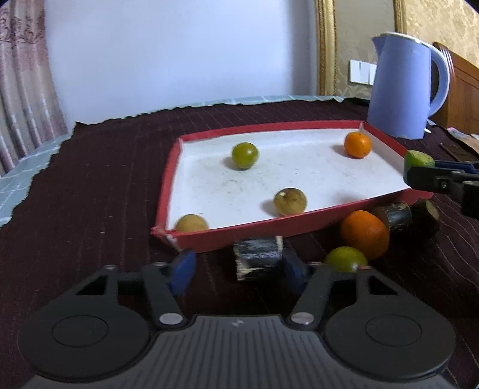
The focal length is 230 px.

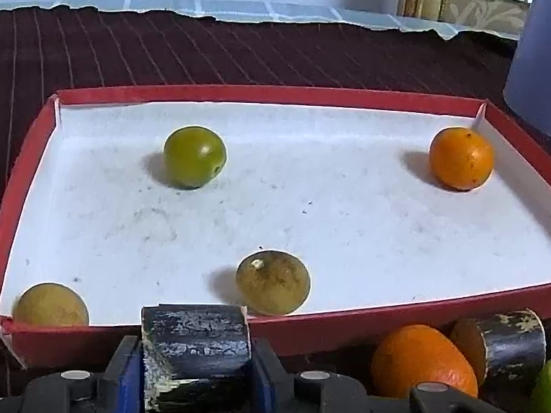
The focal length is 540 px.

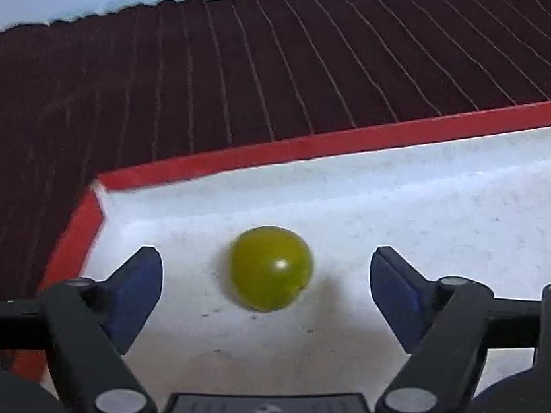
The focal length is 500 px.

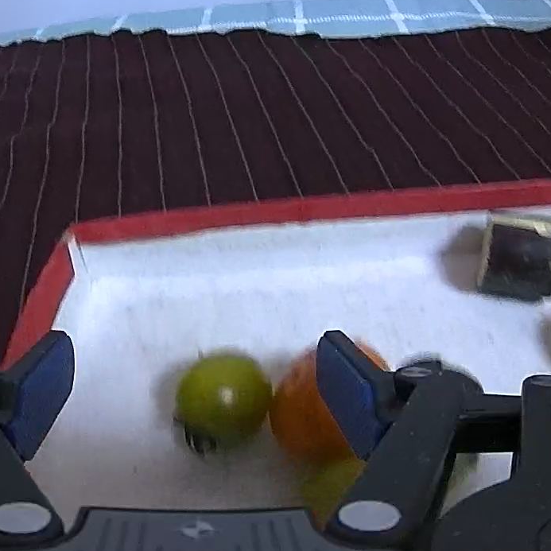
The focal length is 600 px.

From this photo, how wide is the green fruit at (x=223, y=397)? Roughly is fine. 0.03 meters
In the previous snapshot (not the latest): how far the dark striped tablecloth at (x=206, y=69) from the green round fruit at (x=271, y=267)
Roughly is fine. 0.22 meters
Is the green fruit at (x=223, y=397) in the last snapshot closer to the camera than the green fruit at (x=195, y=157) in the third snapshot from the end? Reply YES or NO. YES
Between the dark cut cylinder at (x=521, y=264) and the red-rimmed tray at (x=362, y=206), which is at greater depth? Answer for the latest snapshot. the red-rimmed tray
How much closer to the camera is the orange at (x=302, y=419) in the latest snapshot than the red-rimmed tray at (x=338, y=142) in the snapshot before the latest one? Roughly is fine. 0.05 meters
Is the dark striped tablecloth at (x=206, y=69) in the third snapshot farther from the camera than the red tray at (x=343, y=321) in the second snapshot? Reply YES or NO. YES
